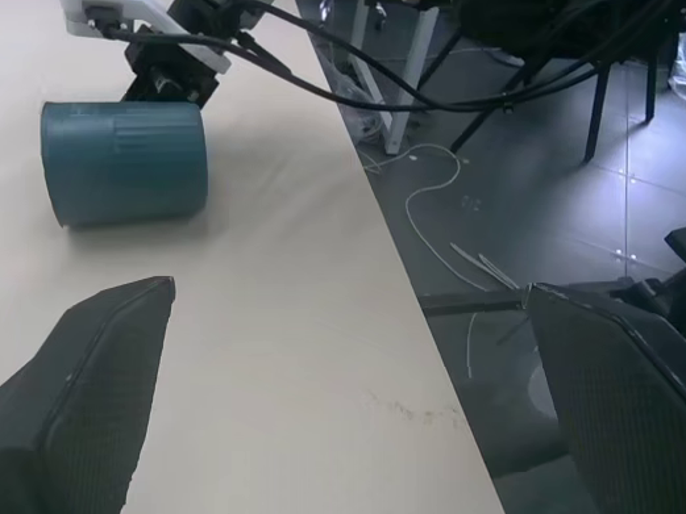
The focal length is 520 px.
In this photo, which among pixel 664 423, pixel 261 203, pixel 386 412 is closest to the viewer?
pixel 664 423

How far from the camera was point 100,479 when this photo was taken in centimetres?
6.6

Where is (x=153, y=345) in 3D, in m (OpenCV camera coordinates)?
(-0.032, 0.015, 0.086)

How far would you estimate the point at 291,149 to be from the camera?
0.432 m

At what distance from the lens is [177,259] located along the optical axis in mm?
332

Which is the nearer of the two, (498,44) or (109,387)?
(109,387)

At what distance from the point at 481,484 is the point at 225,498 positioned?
0.404 ft

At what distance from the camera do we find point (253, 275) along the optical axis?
33.0cm

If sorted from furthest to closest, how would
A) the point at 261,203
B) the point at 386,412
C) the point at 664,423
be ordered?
the point at 261,203
the point at 386,412
the point at 664,423

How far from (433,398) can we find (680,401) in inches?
8.94

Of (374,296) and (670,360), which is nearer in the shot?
(670,360)

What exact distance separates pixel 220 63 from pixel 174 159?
0.090 m

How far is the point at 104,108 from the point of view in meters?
0.314

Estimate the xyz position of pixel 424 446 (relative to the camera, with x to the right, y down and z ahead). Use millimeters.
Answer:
(41, 96, 264)

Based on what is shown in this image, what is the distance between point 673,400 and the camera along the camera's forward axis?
66 mm

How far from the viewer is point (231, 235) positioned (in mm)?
353

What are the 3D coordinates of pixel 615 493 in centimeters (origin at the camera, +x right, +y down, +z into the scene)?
(3.8, 3.4, 7.4)

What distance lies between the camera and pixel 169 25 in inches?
13.13

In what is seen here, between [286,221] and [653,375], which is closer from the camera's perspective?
[653,375]

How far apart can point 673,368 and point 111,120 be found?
0.319 m

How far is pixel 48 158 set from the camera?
0.297 m

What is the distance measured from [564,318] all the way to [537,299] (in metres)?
0.012

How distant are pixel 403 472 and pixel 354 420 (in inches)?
1.39
